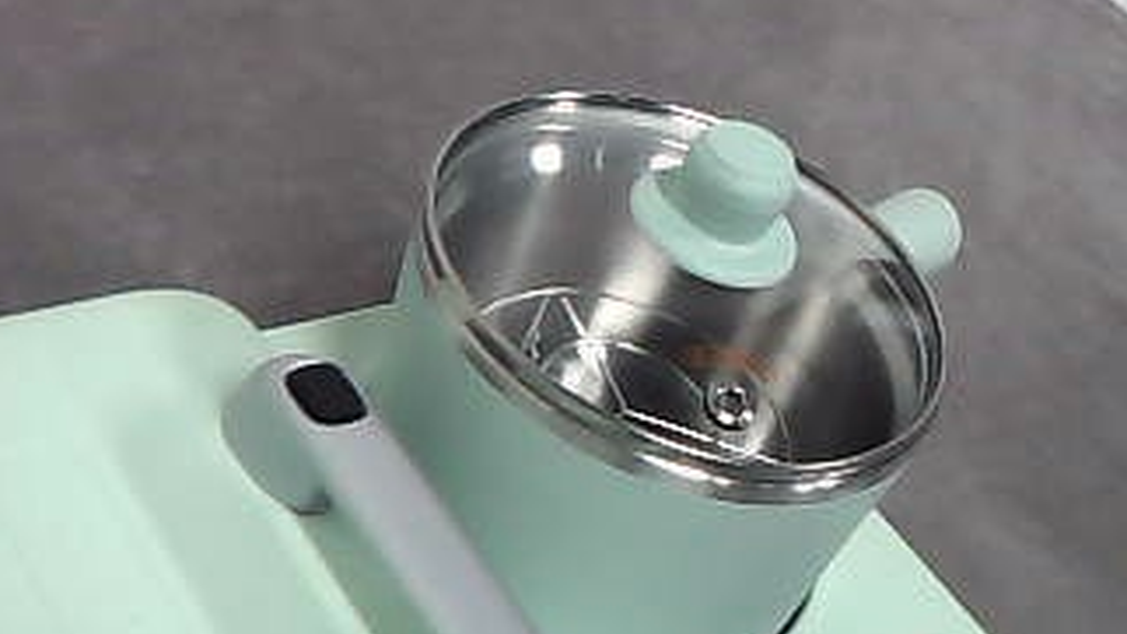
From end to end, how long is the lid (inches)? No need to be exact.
6 inches
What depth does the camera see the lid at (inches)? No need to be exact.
18 inches
